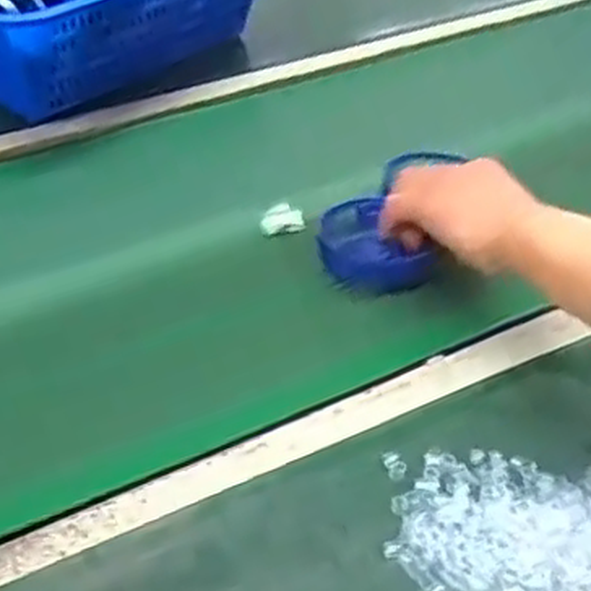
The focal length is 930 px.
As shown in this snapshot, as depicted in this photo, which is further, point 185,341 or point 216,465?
point 185,341

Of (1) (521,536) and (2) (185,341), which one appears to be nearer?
(1) (521,536)

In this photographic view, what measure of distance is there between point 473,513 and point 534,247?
169mm

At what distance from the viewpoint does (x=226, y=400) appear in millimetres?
864

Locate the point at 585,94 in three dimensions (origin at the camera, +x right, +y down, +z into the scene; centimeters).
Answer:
(33.8, -23.4, 114.8)

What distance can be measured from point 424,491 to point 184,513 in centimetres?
13.5

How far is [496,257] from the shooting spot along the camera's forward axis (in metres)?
0.603

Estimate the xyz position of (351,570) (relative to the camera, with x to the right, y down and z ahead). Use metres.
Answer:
(0.029, 0.142, 0.478)

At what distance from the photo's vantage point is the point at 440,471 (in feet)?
1.753

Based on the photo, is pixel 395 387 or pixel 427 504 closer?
pixel 427 504

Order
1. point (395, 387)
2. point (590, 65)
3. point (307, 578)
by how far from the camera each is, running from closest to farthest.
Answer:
point (307, 578) < point (395, 387) < point (590, 65)

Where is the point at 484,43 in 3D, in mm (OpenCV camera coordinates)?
(229, -307, 1186)

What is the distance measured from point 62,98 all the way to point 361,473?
1.563 ft

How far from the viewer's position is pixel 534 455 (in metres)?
0.557

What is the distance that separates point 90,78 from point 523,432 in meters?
0.510

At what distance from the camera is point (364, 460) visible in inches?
21.05

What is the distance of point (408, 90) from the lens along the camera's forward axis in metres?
1.229

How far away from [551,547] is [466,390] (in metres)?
0.126

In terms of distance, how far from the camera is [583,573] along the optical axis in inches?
18.81

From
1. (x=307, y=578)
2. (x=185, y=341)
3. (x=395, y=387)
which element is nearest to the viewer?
(x=307, y=578)

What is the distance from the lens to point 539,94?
46.19 inches

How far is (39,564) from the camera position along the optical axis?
1.544 ft

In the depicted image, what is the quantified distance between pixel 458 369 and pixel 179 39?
1.616 feet
